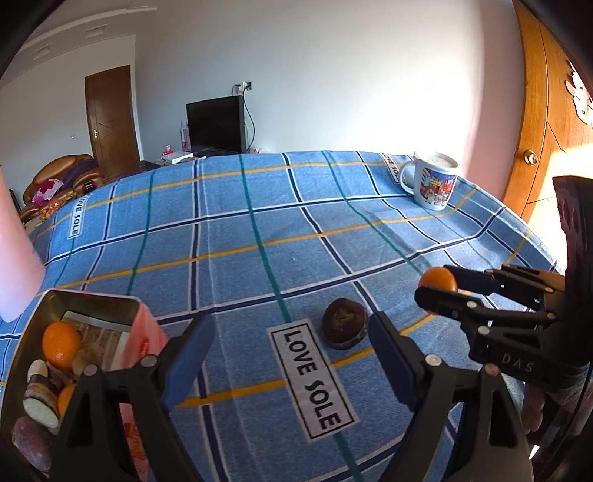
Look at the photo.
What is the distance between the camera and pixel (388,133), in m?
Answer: 0.97
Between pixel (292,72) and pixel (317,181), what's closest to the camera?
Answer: pixel (317,181)
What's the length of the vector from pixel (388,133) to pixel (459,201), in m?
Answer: 0.82
